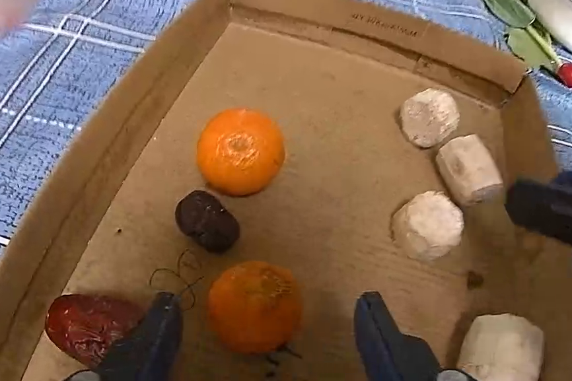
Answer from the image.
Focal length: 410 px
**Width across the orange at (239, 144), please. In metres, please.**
0.036 m

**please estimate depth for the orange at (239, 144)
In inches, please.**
6.2 in

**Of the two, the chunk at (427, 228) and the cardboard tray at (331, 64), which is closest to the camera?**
the chunk

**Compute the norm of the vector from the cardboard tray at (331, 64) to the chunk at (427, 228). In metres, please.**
0.126 m

